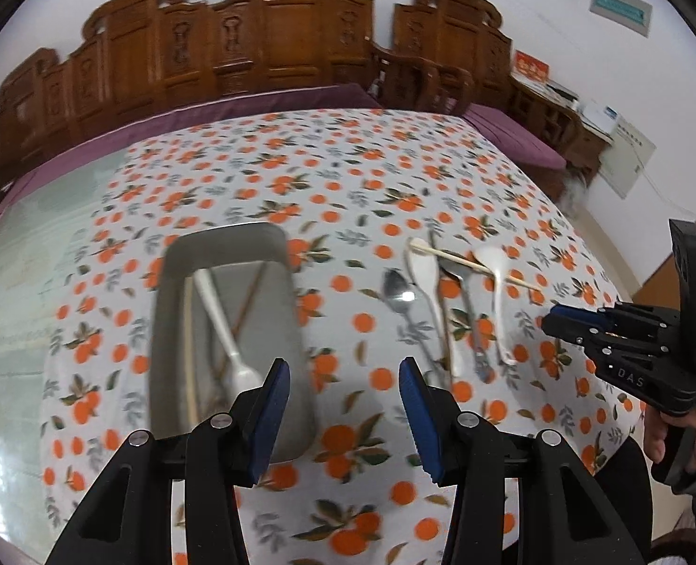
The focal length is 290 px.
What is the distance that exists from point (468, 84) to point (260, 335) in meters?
0.891

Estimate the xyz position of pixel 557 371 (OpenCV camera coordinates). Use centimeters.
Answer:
(24.0, 9.8, 25.5)

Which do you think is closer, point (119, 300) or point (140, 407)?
point (140, 407)

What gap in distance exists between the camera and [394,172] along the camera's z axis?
44.1cm

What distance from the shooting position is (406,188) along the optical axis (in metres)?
0.415

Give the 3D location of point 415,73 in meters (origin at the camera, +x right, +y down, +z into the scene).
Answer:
(0.212, -0.654, 0.713)

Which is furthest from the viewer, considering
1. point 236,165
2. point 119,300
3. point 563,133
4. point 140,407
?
point 563,133

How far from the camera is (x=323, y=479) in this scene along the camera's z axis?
7.30 inches

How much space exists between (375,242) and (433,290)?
3.53 inches

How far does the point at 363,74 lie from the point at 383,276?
1175mm

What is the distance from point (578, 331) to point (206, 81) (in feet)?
4.472

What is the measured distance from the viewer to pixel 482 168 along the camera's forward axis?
0.501m

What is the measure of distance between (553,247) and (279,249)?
0.415m

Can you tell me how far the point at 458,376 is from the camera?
24.7 cm

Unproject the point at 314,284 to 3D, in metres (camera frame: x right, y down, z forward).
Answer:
(-0.035, 0.002, 0.294)

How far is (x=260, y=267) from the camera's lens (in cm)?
29.6

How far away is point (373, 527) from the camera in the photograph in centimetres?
16.3

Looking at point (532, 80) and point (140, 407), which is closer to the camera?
point (140, 407)

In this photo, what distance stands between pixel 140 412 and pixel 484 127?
1219 millimetres

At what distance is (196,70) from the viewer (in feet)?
2.744

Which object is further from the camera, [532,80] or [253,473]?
[532,80]

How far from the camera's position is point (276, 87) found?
0.994m

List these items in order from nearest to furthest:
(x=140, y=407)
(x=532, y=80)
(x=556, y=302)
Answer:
(x=140, y=407) → (x=556, y=302) → (x=532, y=80)
